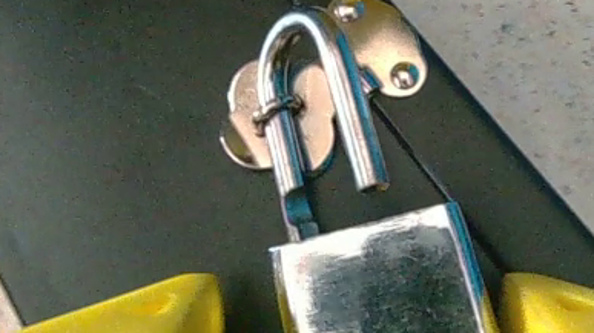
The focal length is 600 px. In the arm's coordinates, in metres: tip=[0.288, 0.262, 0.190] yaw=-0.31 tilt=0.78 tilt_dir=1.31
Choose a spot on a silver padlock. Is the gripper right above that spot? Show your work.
Silver padlock: pixel (386, 313)
Going straight down, the gripper lands at: (359, 304)
Gap right in the image ≈ 0.003 m
Gap up in the image ≈ -0.001 m
Image right, in the arm's axes = (cos(yaw), sin(yaw)) = (cos(-0.31), sin(-0.31)) = (0.952, -0.305)
Image up, in the arm's axes = (-sin(yaw), cos(yaw)) = (0.305, 0.952)
Move = gap right × image right + gap up × image up = 0.003 × (0.952, -0.305) + (-0.001) × (0.305, 0.952) = (0.003, -0.002) m
New position = tip + move = (0.288, 0.262) + (0.003, -0.002) = (0.291, 0.260) m
Length of the move = √(0.003² + (-0.002)²) = 0.004 m
Lined up (within 0.02 m)? 0.004 < 0.02, so yes
